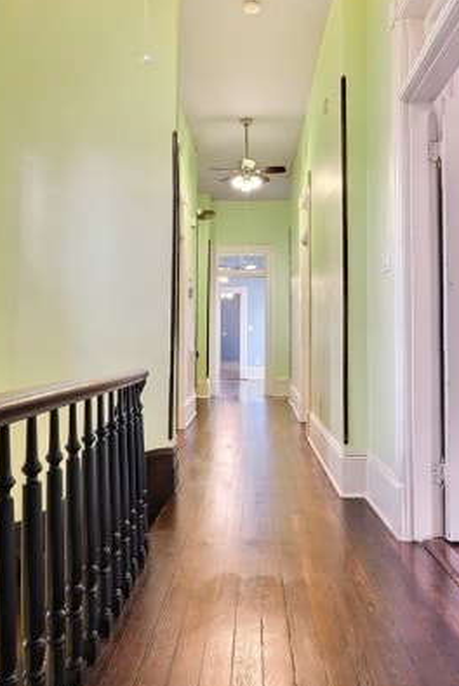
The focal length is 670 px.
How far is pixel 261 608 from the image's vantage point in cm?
246

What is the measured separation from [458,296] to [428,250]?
25 centimetres

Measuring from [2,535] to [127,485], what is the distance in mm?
1314

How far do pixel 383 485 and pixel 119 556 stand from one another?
5.32 feet

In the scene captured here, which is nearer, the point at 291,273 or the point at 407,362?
the point at 407,362

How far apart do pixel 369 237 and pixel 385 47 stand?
1.09m

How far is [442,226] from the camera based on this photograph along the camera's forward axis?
122 inches

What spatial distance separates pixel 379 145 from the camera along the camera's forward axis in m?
3.63

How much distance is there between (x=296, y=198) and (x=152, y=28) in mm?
4881

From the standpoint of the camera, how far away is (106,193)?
4280 millimetres

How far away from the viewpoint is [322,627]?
90.0 inches

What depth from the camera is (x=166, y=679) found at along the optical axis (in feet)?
6.56

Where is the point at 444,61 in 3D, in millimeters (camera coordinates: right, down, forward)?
(916, -1204, 2691)

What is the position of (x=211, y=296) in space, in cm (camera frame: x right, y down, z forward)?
(-27, -79, 1084)

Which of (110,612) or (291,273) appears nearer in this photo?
(110,612)

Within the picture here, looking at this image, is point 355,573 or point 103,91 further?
point 103,91

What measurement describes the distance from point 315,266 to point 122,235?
92.7 inches

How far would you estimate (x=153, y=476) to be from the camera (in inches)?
168

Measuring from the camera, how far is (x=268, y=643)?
219 centimetres

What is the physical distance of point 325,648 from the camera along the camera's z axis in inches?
84.1

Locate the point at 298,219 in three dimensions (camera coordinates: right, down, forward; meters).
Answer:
(0.88, -1.59, 8.40)

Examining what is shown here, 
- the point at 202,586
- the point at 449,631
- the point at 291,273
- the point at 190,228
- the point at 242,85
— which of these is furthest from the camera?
the point at 291,273

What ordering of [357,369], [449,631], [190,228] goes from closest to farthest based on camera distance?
[449,631]
[357,369]
[190,228]
